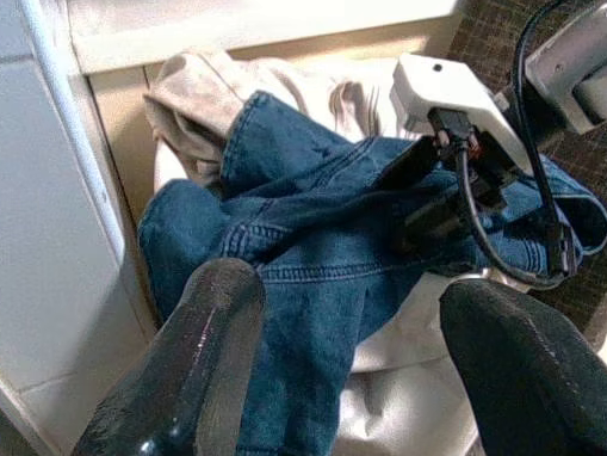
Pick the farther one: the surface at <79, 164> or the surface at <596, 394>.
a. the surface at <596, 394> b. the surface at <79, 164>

b

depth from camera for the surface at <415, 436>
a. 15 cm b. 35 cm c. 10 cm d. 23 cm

b

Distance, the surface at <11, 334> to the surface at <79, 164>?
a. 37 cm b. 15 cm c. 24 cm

b

